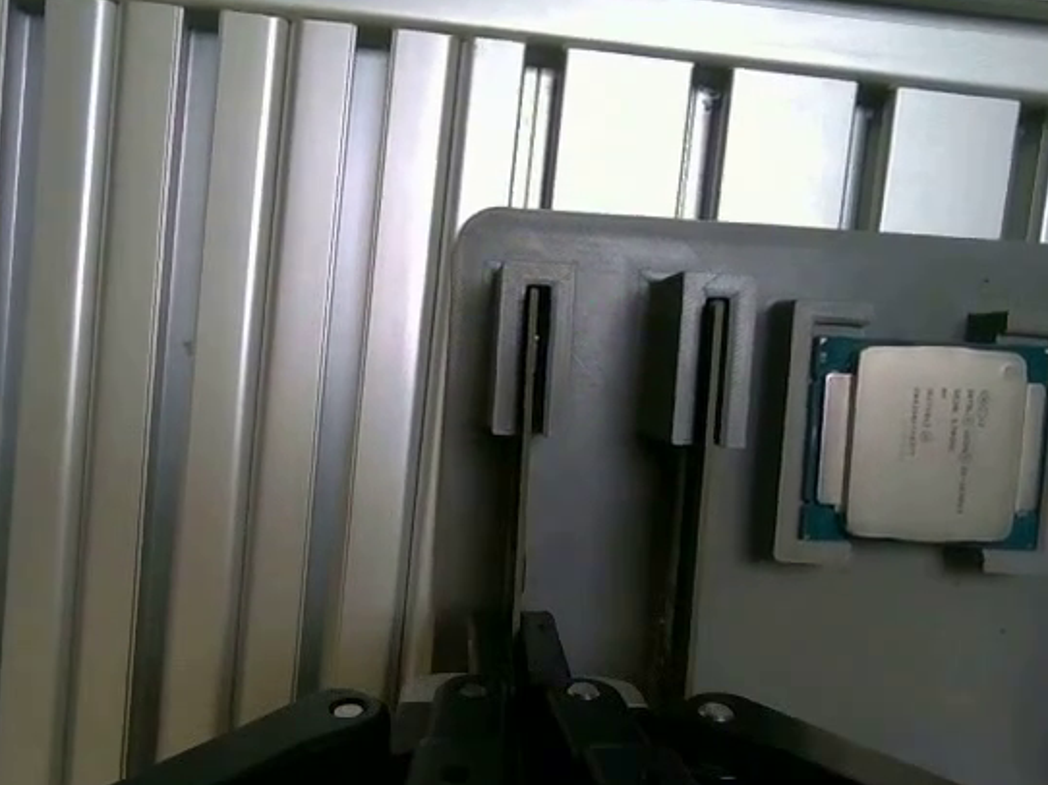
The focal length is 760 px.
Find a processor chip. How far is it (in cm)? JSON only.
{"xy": [934, 465], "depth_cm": 16.3}
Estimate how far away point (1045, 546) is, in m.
0.167
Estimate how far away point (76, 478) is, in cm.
18.1
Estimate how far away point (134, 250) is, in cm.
17.8
